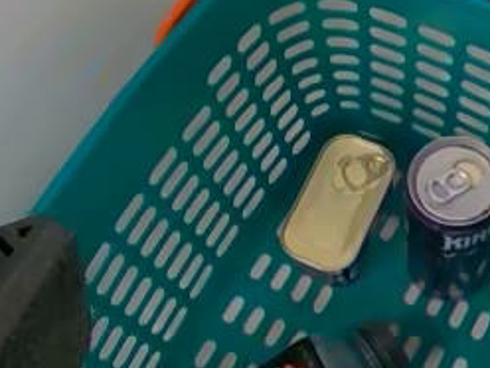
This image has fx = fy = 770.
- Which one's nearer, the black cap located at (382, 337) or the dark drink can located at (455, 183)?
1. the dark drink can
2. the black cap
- 1.
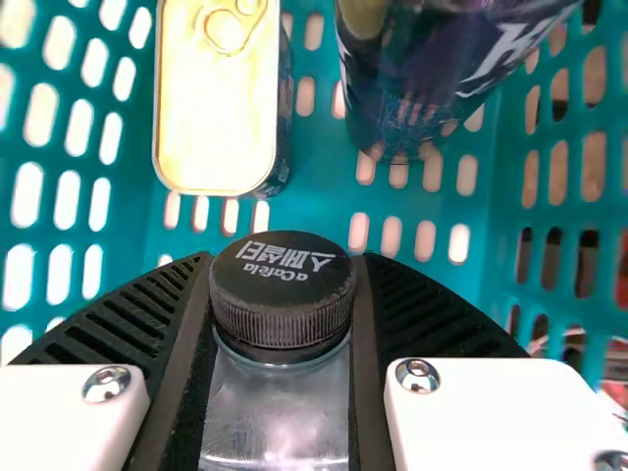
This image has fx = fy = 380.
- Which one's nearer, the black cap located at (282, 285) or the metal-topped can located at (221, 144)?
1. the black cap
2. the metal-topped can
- 1.
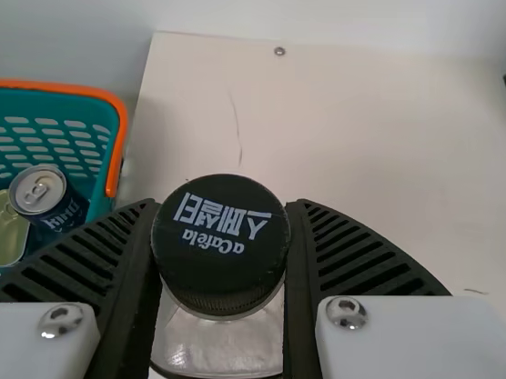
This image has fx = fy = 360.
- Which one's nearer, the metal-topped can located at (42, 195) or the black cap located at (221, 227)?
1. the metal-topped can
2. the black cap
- 2.
